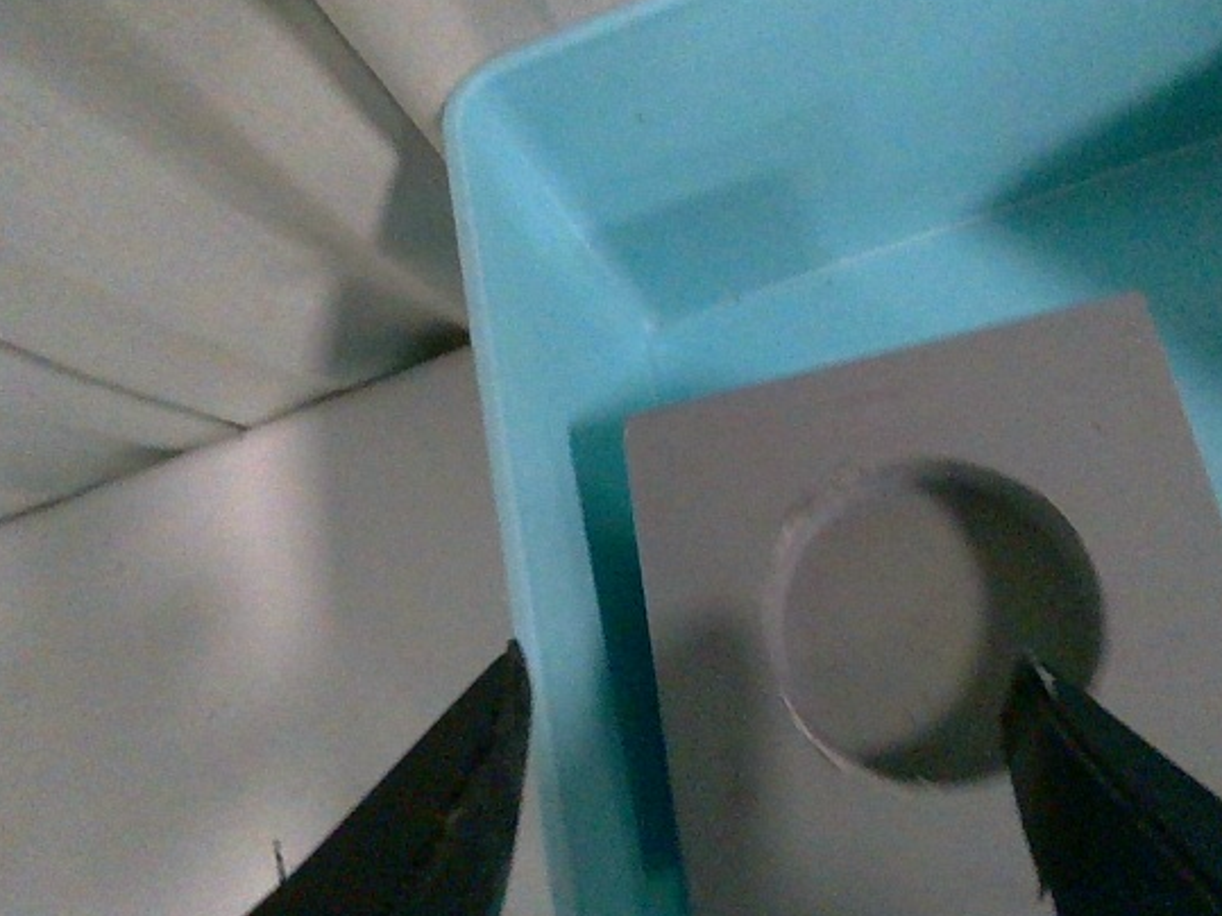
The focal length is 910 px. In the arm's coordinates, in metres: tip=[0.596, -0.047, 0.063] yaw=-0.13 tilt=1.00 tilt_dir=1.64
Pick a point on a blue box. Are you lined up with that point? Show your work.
Blue box: at (885, 134)
Where the gripper would land if lowered straight down: (794, 724)
Error right in the picture ≈ 0.025 m
Error up in the picture ≈ 0.141 m
Picture right, in the arm's axes = (cos(yaw), sin(yaw)) = (cos(-0.13), sin(-0.13)) = (0.992, -0.130)
Picture up, in the arm's axes = (-sin(yaw), cos(yaw)) = (0.130, 0.992)
Move = error right × picture right + error up × picture up = 0.025 × (0.992, -0.130) + 0.141 × (0.130, 0.992) = (0.043, 0.137) m
Target = tip + move = (0.596, -0.047) + (0.043, 0.137) = (0.639, 0.090) m
Distance to move = √(0.043² + 0.137²) = 0.144 m
Lined up (within 0.02 m)? 0.144 ≥ 0.02, so no
